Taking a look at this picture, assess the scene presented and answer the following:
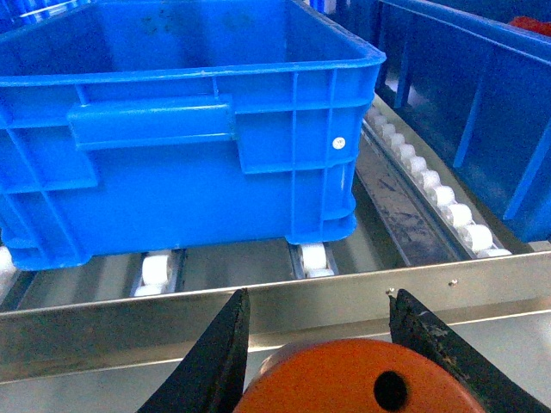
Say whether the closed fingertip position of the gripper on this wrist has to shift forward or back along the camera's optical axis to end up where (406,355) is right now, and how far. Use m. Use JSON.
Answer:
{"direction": "back", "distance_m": 0.033}

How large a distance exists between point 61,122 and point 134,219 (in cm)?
9.1

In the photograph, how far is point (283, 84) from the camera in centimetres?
22.6

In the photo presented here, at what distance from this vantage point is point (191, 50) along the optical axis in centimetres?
58.3

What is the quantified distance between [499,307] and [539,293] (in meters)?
0.04

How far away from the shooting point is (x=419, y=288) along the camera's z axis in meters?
0.28

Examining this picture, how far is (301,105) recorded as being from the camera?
0.771 ft

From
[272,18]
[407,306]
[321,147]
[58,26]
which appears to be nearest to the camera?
[407,306]

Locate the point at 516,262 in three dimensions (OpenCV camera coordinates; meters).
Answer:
(0.196, 0.040, 0.284)

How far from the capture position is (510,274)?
11.48 inches

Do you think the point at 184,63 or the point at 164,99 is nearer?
the point at 164,99

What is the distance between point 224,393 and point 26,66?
39.9 centimetres

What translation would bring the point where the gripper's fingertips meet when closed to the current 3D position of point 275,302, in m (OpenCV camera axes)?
(-0.013, 0.045, 0.165)

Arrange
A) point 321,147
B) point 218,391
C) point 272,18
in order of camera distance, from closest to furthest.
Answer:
point 218,391 → point 321,147 → point 272,18

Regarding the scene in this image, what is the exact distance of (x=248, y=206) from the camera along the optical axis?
0.29m

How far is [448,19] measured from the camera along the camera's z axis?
0.41 m

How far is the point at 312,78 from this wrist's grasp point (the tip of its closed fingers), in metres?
0.17

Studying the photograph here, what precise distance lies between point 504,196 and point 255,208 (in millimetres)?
259

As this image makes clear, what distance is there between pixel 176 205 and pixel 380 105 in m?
0.47

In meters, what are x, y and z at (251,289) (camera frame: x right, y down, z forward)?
(-0.021, 0.055, 0.255)

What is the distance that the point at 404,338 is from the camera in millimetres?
82

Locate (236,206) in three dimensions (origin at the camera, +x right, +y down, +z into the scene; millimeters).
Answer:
(-37, -7, 286)

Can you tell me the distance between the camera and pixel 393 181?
374 millimetres

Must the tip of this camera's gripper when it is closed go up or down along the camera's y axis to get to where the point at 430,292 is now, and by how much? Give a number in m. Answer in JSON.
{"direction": "down", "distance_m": 0.043}

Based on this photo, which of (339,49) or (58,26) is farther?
(58,26)

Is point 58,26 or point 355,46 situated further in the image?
point 58,26

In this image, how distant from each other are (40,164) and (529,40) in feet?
1.32
